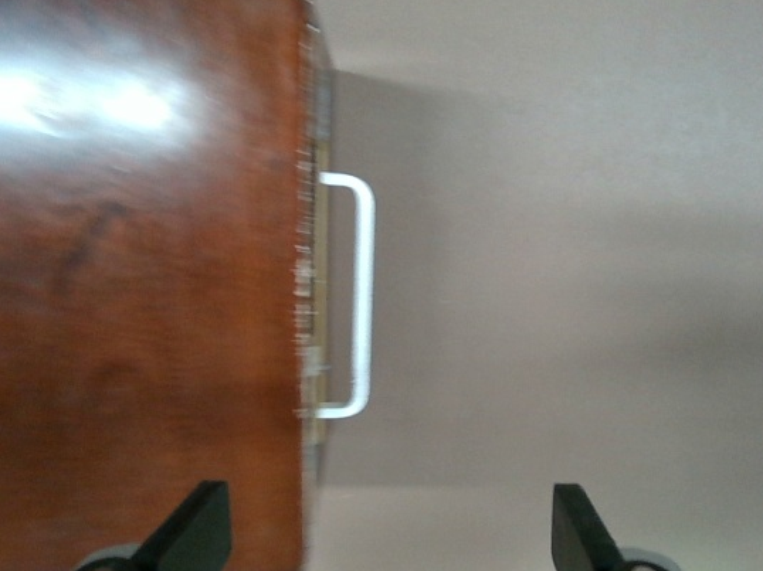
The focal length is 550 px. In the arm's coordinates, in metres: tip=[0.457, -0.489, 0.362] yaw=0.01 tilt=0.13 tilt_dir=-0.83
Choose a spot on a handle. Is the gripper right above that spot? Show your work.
Handle: at (362, 294)
Spot straight below the gripper: (380, 299)
Offset right in the picture ≈ -0.017 m
Offset up in the picture ≈ 0.006 m
Picture right, in the arm's axes = (cos(yaw), sin(yaw)) = (cos(0.01), sin(0.01)) = (1.000, 0.010)
Picture up, in the arm's axes = (-sin(yaw), cos(yaw)) = (-0.010, 1.000)
Move = offset right · picture right + offset up · picture up = -0.017 · (1.000, 0.010) + 0.006 · (-0.010, 1.000) = (-0.017, 0.006) m
New position = tip + move = (0.457, -0.489) + (-0.017, 0.006) = (0.440, -0.483) m
Length of the move = √((-0.017)² + 0.006²) = 0.018 m
Lined up (within 0.02 m)? 0.018 < 0.02, so yes
